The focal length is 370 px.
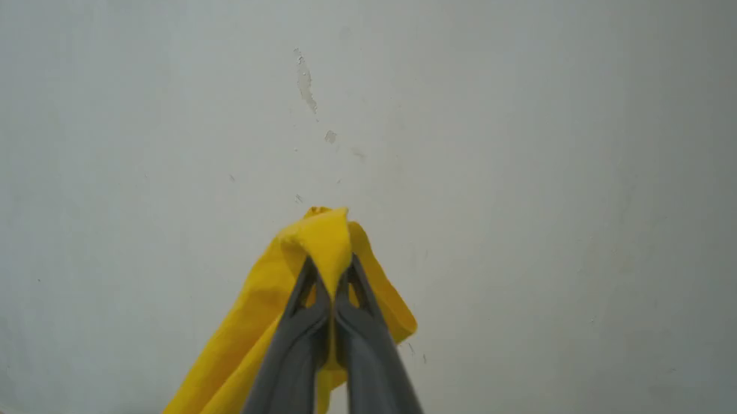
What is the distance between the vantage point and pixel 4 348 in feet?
3.050

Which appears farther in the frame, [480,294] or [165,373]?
[165,373]

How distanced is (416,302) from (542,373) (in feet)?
0.547

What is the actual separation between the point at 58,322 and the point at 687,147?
119.7 centimetres

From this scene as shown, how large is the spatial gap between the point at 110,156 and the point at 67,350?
539 mm

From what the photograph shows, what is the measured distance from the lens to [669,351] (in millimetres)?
410

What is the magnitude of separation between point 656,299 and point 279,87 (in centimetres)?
52.4

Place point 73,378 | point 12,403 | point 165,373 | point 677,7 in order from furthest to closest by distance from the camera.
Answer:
point 12,403 → point 73,378 → point 165,373 → point 677,7

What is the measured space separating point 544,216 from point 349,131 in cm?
26.1

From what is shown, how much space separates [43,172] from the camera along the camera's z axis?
735 millimetres

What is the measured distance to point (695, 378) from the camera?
404 millimetres

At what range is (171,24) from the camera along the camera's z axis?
56.7 cm

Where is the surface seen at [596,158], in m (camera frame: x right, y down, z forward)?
(0.241, -0.052, 0.414)

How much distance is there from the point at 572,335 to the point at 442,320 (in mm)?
146

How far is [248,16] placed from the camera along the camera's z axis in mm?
525

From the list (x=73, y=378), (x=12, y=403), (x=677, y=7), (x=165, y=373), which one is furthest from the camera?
(x=12, y=403)

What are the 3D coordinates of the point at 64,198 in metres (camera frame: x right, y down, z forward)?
(-0.650, -0.020, 0.723)

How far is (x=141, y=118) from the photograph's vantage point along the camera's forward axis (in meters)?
0.618

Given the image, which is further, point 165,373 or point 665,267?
point 165,373

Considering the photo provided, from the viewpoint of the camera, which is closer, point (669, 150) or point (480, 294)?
point (669, 150)

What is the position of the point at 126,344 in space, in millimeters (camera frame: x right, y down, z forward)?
(-518, 296, 734)

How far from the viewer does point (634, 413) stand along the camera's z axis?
42.7 centimetres

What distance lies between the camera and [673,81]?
384mm
